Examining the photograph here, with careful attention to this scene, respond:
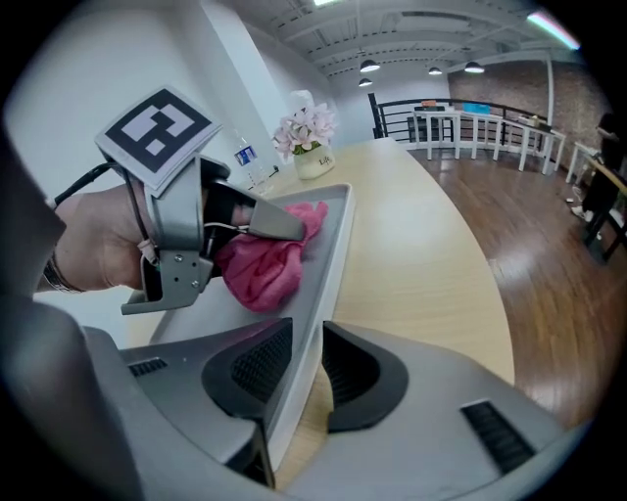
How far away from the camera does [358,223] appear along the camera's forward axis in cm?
21.1

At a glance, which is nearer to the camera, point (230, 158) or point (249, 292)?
point (249, 292)

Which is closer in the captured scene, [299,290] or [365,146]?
[299,290]

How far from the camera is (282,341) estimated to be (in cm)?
9.3

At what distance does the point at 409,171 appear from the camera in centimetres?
26.8

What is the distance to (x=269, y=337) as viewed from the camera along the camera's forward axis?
0.08 m

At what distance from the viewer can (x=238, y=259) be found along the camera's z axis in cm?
12.7

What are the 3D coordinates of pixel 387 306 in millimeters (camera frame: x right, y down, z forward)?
(70, 53, 120)

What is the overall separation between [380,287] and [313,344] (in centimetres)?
8.3

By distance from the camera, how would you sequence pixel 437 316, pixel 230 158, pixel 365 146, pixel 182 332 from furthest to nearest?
pixel 230 158 > pixel 365 146 > pixel 182 332 > pixel 437 316

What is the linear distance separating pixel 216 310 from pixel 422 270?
252 mm

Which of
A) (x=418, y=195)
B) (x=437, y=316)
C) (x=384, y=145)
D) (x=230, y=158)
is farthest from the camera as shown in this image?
(x=230, y=158)

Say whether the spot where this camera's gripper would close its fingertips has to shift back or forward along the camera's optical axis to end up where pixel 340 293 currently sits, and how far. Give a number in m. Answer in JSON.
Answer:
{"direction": "forward", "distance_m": 0.041}

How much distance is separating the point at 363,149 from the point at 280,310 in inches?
24.08

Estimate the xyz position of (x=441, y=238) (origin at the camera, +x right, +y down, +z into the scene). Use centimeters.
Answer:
(15.5, -1.2, 14.1)

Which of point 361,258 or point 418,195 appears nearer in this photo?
point 361,258

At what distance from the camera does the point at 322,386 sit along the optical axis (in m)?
0.09

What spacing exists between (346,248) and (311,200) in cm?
15.2

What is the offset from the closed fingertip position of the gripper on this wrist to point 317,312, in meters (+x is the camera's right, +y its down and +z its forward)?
(0.013, 0.000, 0.009)

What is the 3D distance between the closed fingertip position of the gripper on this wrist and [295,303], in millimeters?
35

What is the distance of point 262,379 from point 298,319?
6.6 cm

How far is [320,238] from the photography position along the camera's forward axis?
195 millimetres

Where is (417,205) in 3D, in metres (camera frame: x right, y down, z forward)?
(0.162, -0.064, 0.190)

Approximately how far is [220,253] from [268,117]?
1305 millimetres

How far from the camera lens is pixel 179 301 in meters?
0.08

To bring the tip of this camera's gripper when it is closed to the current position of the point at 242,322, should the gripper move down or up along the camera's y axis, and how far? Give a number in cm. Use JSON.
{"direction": "down", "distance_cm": 2.9}

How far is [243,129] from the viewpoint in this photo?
886 millimetres
